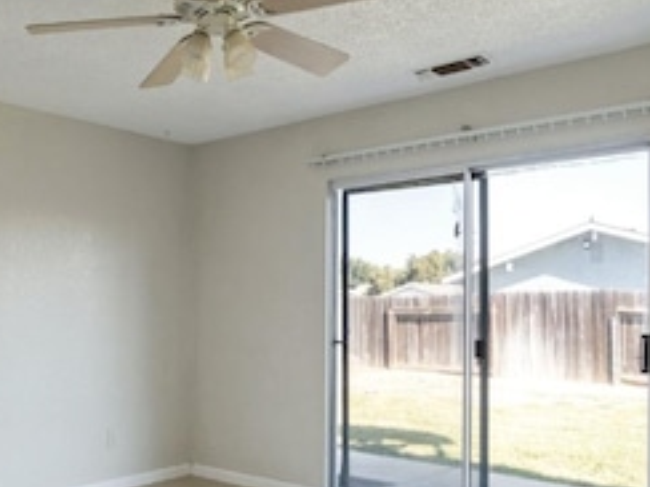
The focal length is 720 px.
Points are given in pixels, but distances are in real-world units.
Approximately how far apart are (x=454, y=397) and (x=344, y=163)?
64.8 inches

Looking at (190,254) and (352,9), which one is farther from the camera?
(190,254)

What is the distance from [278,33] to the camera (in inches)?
109

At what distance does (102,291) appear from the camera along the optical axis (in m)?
4.86

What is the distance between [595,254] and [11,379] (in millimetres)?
3425

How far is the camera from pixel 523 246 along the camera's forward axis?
441 centimetres

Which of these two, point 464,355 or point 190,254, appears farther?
point 190,254

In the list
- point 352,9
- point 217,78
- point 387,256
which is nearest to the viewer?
point 352,9

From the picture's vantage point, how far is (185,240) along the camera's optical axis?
5560 mm

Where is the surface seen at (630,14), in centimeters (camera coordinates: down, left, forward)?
(-98, -127, 363)

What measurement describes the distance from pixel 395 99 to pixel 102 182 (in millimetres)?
2010

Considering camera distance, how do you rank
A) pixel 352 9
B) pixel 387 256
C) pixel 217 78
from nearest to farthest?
pixel 352 9
pixel 217 78
pixel 387 256

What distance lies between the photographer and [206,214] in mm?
5568

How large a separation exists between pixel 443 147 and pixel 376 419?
5.80 ft

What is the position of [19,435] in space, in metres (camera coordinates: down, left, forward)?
(1.22, 1.94, 4.21)

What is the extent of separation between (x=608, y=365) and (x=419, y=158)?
1569 millimetres

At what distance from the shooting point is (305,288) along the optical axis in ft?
16.6

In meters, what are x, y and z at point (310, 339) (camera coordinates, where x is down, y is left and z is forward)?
(0.67, 0.14, 5.00)

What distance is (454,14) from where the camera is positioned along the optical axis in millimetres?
3439

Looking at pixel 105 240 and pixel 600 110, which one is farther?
pixel 105 240

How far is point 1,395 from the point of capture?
13.6ft

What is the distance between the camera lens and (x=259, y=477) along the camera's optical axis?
511 cm

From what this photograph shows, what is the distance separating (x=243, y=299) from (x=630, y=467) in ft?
8.53
